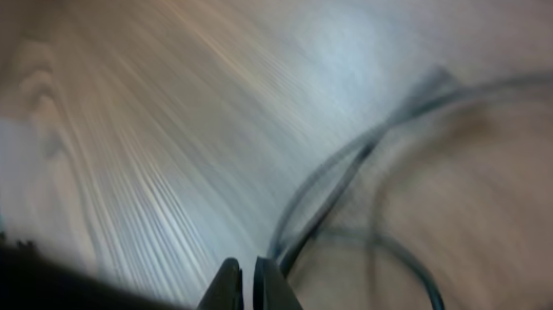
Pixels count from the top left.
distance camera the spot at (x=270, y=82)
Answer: 11.4 inches.
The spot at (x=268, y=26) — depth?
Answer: 12.0 inches.
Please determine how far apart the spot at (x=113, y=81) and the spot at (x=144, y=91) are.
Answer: 2.8 inches.
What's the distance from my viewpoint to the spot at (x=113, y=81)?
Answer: 16.4 inches.
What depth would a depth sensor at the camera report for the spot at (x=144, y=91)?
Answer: 14.9 inches.
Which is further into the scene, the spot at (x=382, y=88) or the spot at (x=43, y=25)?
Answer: The spot at (x=43, y=25).
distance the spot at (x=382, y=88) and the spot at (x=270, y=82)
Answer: 3.7 inches.
